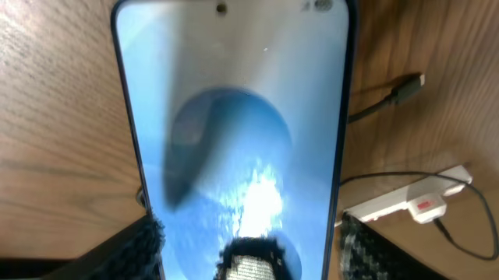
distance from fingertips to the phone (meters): 0.03
